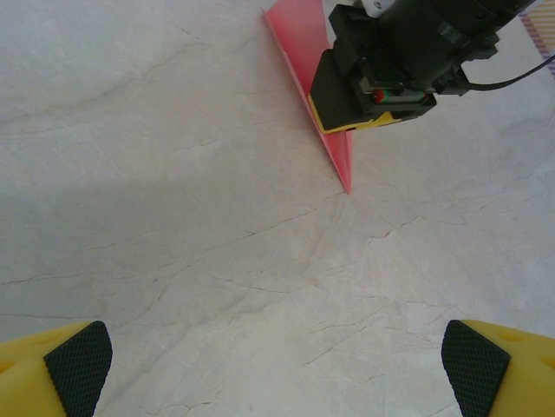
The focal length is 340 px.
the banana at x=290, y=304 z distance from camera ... not in view
